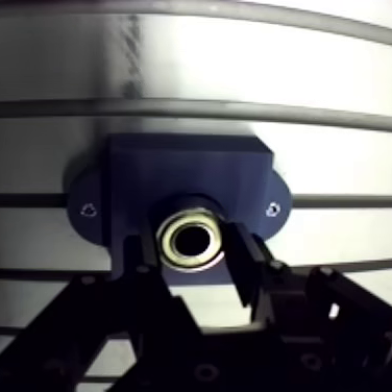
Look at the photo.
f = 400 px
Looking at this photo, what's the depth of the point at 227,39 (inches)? 7.0 inches.
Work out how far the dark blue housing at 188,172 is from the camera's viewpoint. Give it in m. 0.178 metres.
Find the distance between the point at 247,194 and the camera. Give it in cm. 18.7 centimetres.
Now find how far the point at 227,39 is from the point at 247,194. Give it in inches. 2.9 inches.
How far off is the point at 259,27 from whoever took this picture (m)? 0.178 metres.
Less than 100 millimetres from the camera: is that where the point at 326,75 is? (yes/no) No.
